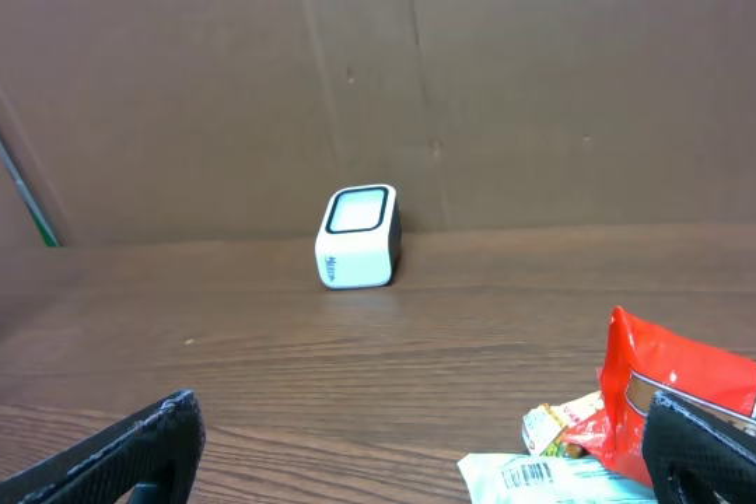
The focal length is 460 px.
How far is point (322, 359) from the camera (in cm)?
42.8
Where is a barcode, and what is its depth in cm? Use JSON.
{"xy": [529, 475], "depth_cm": 21.4}
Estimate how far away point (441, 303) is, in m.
0.486
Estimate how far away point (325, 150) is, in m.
0.661
